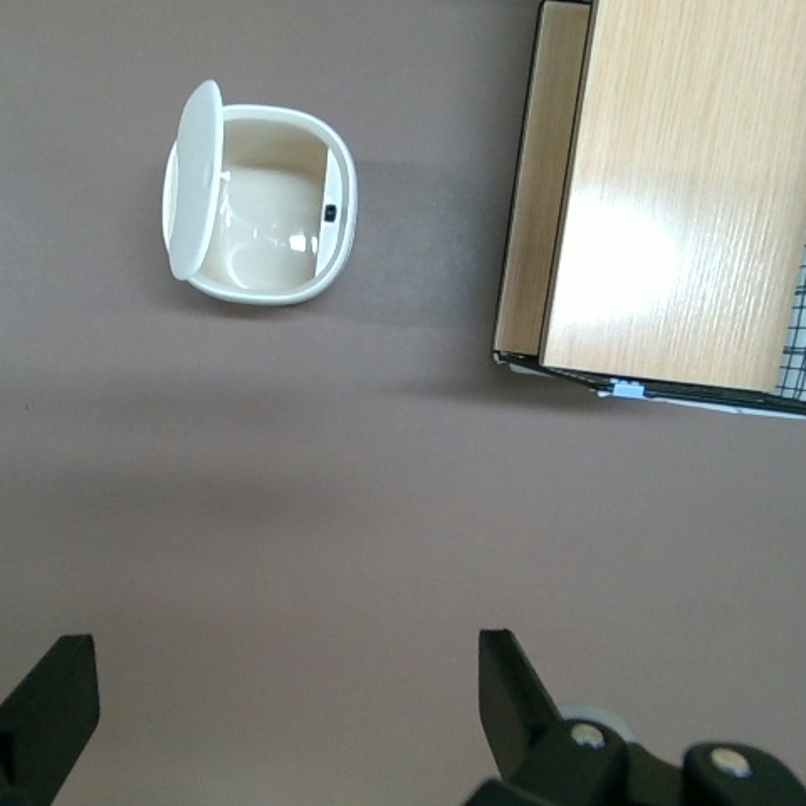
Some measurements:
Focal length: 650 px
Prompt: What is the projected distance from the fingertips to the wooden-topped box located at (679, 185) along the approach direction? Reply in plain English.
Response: Moving straight along its axis, the tool tip reaches the level of the wooden-topped box located at (679, 185) after 27 centimetres.

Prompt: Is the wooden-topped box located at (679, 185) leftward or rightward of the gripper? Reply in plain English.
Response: To line up with the wooden-topped box located at (679, 185), the gripper must shift right.

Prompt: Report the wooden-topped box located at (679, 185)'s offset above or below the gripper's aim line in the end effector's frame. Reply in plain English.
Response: The TCP, moving up or down in the gripper's frame to center on the wooden-topped box located at (679, 185), needs to go 16 centimetres up.

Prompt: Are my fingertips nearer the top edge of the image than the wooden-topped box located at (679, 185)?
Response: No.

